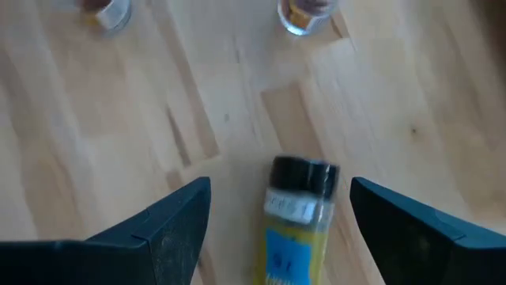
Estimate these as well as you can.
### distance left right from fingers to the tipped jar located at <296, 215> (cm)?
From here, 1.2 cm right.

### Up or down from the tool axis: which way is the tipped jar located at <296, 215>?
Move down.

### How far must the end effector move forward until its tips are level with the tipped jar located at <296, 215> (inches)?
The tipped jar located at <296, 215>: 1.1 in.

